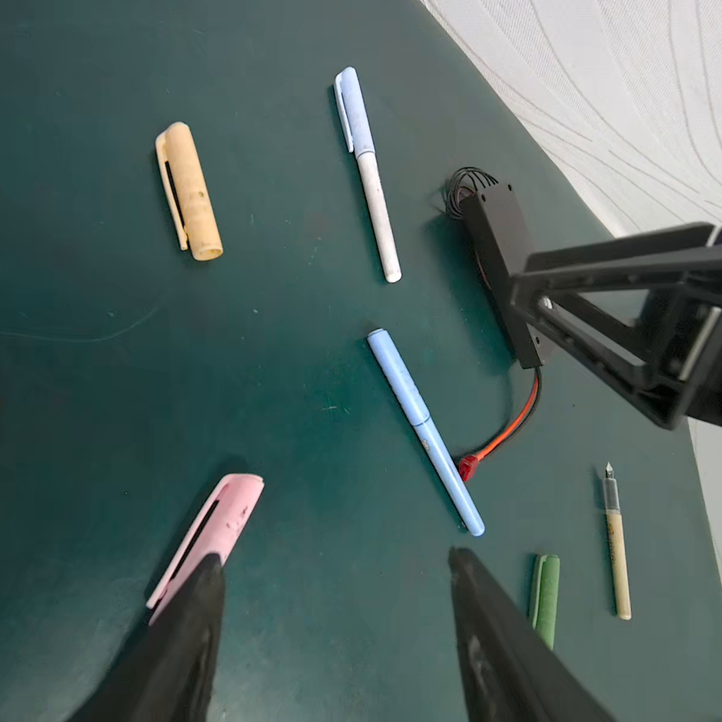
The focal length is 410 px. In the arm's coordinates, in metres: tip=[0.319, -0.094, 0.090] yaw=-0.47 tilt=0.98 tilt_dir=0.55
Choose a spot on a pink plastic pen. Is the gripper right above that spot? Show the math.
Pink plastic pen: at (212, 531)
Where the gripper would land: (205, 548)
Error right in the picture ≈ 0.002 m
Error up in the picture ≈ 0.005 m
Picture right, in the arm's axes = (cos(yaw), sin(yaw)) = (cos(-0.47), sin(-0.47)) = (0.892, -0.453)
Picture up, in the arm's axes = (-sin(yaw), cos(yaw)) = (0.453, 0.892)
Move = error right × picture right + error up × picture up = 0.002 × (0.892, -0.453) + 0.005 × (0.453, 0.892) = (0.004, 0.004) m
New position = tip + move = (0.319, -0.094) + (0.004, 0.004) = (0.323, -0.090) m
Distance to move = √(0.004² + 0.004²) = 0.006 m
Lined up (within 0.02 m)? 0.006 < 0.02, so yes
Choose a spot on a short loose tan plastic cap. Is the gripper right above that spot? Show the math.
Short loose tan plastic cap: at (188, 190)
Where the gripper would land: (205, 548)
Error right in the picture ≈ -0.022 m
Error up in the picture ≈ 0.136 m
Picture right, in the arm's axes = (cos(yaw), sin(yaw)) = (cos(-0.47), sin(-0.47)) = (0.892, -0.453)
Picture up, in the arm's axes = (-sin(yaw), cos(yaw)) = (0.453, 0.892)
Move = error right × picture right + error up × picture up = -0.022 × (0.892, -0.453) + 0.136 × (0.453, 0.892) = (0.042, 0.131) m
New position = tip + move = (0.319, -0.094) + (0.042, 0.131) = (0.361, 0.037) m
Distance to move = √(0.042² + 0.131²) = 0.138 m
Lined up (within 0.02 m)? 0.138 ≥ 0.02, so no
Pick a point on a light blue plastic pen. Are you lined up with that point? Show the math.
Light blue plastic pen: at (424, 431)
Where the gripper would land: (205, 548)
Error right in the picture ≈ 0.128 m
Error up in the picture ≈ 0.050 m
Picture right, in the arm's axes = (cos(yaw), sin(yaw)) = (cos(-0.47), sin(-0.47)) = (0.892, -0.453)
Picture up, in the arm's axes = (-sin(yaw), cos(yaw)) = (0.453, 0.892)
Move = error right × picture right + error up × picture up = 0.128 × (0.892, -0.453) + 0.050 × (0.453, 0.892) = (0.137, -0.013) m
New position = tip + move = (0.319, -0.094) + (0.137, -0.013) = (0.456, -0.107) m
Distance to move = √(0.137² + (-0.013)²) = 0.138 m
Lined up (within 0.02 m)? 0.138 ≥ 0.02, so no
